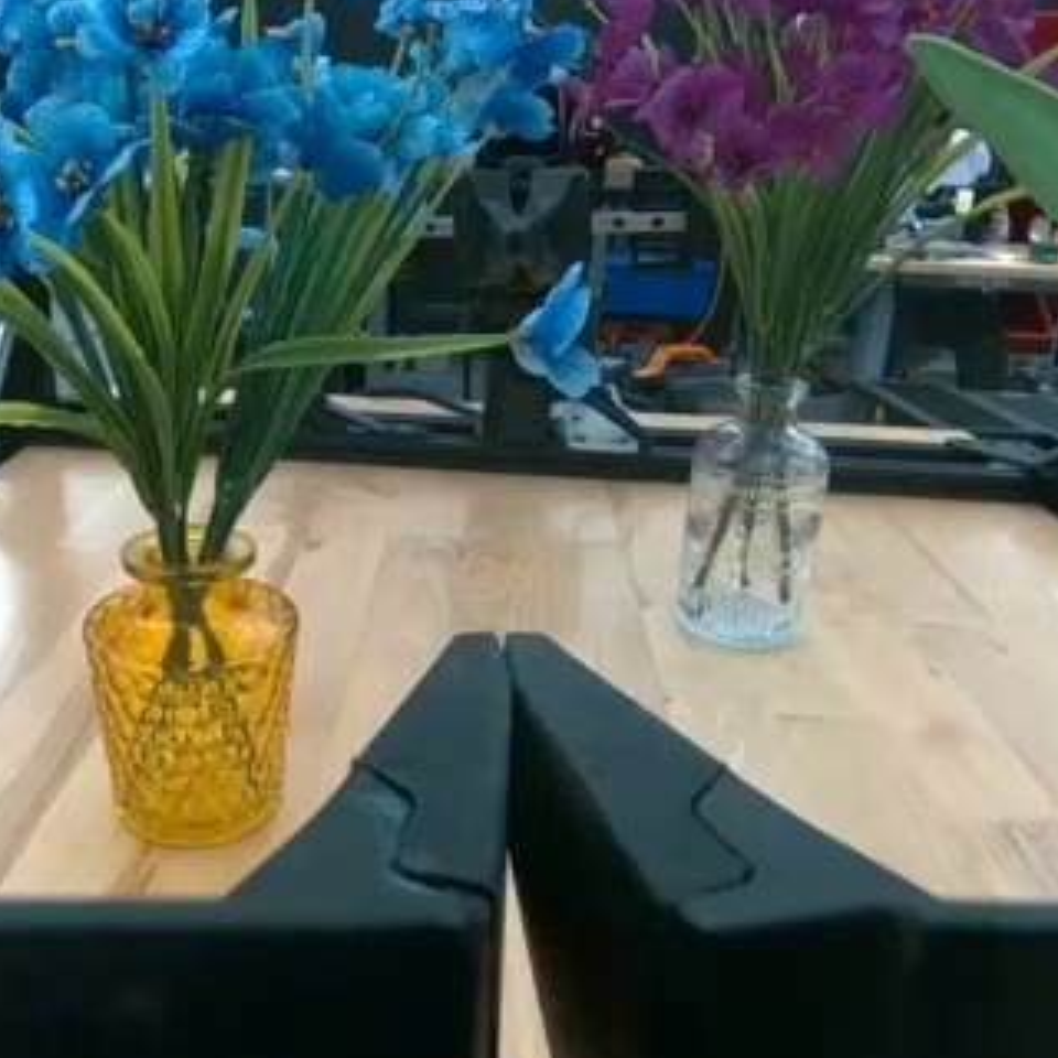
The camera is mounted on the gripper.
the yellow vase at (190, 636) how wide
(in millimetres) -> 63 millimetres.
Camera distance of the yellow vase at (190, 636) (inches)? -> 13.6 inches.
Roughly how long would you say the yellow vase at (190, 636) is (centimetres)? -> 9.7 centimetres.
